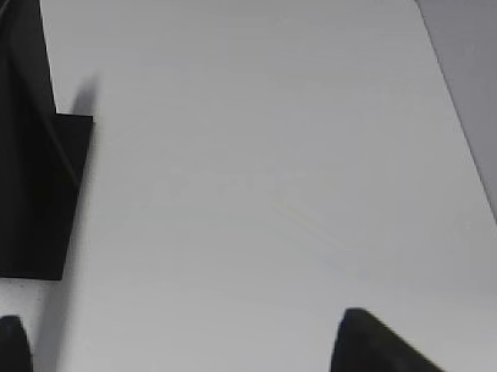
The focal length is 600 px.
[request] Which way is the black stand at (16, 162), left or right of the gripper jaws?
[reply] With the gripper as reference, the black stand at (16, 162) sits to the left.
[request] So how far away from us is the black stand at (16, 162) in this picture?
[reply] The camera sees the black stand at (16, 162) at a depth of 14.3 in.
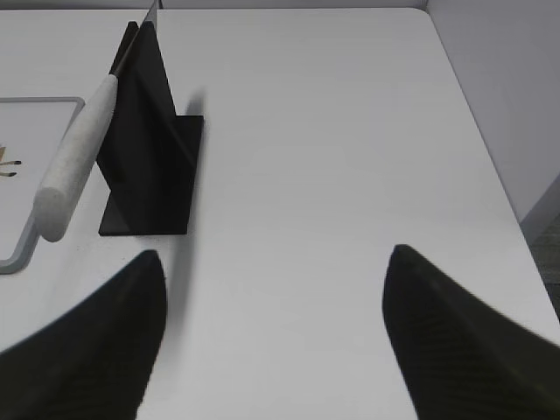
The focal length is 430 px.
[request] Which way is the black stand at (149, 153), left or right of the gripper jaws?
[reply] With the gripper as reference, the black stand sits to the left.
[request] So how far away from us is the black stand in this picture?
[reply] The camera sees the black stand at a depth of 14.6 in.
